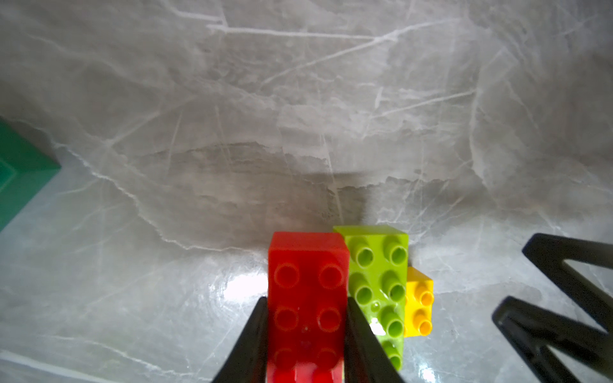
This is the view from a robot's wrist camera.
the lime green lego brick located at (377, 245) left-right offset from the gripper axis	Right: 3.6 cm
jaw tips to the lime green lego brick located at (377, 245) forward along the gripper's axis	2.1 cm
